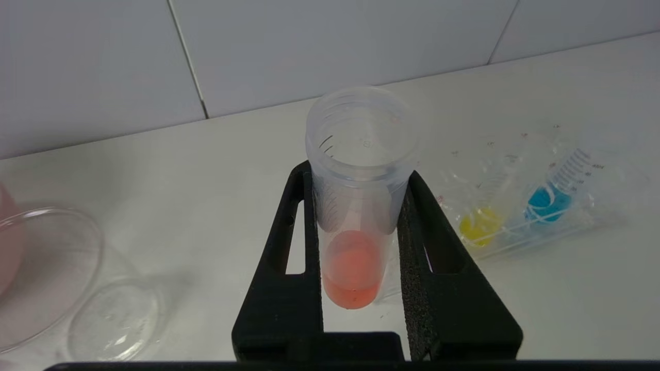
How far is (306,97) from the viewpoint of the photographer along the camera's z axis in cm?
42.1

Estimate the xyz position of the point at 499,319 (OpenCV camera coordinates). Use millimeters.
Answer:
(35, 28, 66)

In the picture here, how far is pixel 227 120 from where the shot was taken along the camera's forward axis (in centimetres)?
39.7

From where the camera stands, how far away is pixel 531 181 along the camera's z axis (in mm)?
351

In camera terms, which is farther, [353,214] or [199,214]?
[199,214]

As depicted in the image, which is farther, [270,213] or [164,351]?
[270,213]

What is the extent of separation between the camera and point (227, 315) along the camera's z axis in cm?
27.0

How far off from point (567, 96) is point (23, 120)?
0.64 m

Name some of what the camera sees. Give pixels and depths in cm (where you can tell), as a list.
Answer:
- glass container (49, 273)
- pink bowl (5, 242)
- tube (356, 205): 10.4 cm

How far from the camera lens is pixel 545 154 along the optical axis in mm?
380

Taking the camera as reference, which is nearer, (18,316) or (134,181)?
(18,316)

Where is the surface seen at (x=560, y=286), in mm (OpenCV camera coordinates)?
(209, 93, 294)

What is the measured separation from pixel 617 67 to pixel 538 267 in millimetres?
397

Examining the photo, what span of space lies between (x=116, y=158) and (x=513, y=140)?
455 mm

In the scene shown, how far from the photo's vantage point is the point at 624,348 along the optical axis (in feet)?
0.87

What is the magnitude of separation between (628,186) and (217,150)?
457 mm

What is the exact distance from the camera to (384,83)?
44.7 centimetres

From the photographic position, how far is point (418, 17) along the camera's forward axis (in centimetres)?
38.0
